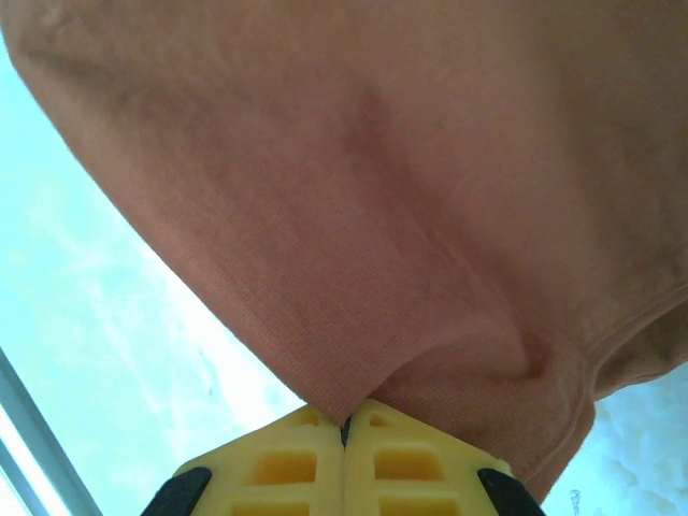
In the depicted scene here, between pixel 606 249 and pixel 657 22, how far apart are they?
82mm

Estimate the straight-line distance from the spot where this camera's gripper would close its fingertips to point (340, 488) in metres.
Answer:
0.03

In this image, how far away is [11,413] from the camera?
20.1cm

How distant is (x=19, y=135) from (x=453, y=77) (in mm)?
183

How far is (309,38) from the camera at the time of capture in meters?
0.15

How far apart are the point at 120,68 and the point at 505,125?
0.13m

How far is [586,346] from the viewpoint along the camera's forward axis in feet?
0.49

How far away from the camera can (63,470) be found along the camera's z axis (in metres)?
0.20

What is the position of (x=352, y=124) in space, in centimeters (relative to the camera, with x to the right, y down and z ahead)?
(0.3, -4.8, 14.6)

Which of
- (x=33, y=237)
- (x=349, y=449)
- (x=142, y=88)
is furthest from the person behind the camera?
(x=33, y=237)

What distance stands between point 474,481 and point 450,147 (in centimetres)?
11.5

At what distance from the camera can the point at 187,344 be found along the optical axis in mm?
195

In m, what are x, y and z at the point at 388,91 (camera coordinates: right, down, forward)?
(0.016, -0.060, 0.148)

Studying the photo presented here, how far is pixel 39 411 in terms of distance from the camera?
0.659ft

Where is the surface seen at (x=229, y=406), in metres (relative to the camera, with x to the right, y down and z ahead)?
(-0.054, 0.068, 0.199)

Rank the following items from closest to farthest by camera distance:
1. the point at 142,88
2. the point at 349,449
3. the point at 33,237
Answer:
the point at 349,449 → the point at 142,88 → the point at 33,237

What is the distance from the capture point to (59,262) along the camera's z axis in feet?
0.62

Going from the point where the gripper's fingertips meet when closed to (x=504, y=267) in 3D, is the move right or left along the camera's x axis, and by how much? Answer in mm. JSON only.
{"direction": "right", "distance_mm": 56}

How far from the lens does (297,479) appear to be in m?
0.07

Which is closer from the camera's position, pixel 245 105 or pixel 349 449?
pixel 349 449

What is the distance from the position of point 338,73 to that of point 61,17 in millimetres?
91

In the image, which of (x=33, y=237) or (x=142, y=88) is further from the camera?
(x=33, y=237)

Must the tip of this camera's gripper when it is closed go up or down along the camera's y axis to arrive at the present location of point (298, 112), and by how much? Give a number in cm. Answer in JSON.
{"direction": "up", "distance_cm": 8.6}

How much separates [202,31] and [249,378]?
0.14m

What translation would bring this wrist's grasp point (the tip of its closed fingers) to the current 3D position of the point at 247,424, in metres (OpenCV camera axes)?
(-0.047, 0.042, 0.107)

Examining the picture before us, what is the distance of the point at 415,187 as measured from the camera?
5.81 inches
